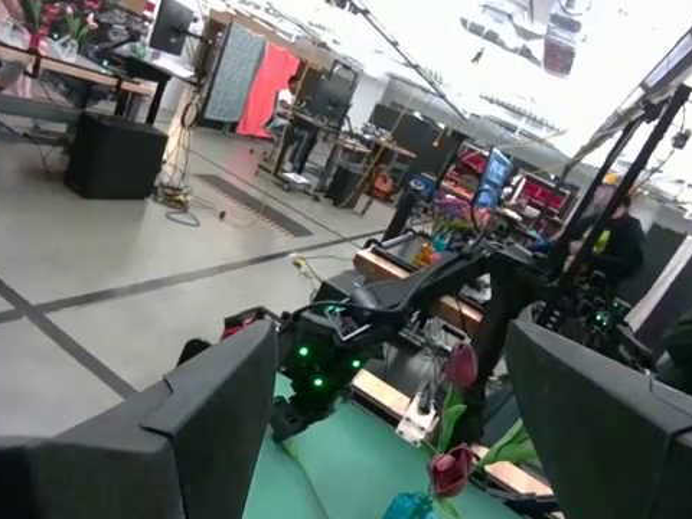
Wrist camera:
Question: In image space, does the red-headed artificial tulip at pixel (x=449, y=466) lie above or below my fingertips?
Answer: below

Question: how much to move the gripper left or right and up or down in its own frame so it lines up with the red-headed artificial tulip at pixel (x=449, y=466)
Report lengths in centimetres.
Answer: right 6.9 cm, down 24.3 cm

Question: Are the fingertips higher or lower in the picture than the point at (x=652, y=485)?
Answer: higher

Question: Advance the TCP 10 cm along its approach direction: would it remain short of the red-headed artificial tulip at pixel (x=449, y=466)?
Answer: yep

